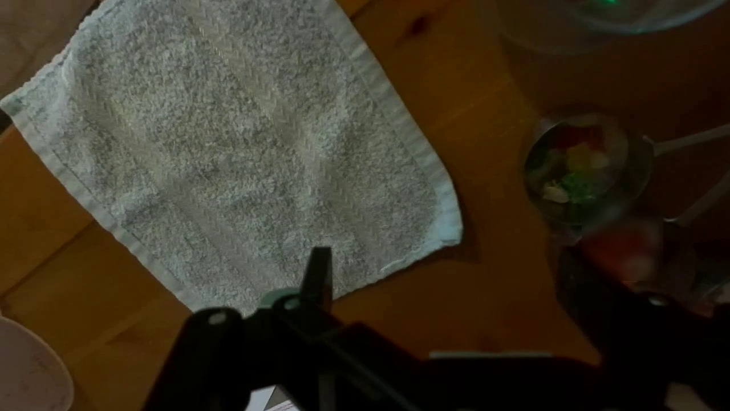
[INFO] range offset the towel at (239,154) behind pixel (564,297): 123 mm
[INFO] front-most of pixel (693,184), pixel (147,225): Pixel (693,184)
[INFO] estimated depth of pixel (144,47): 257 mm
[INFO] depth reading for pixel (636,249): 266 mm
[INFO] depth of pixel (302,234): 298 mm
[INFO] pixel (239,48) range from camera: 253 mm
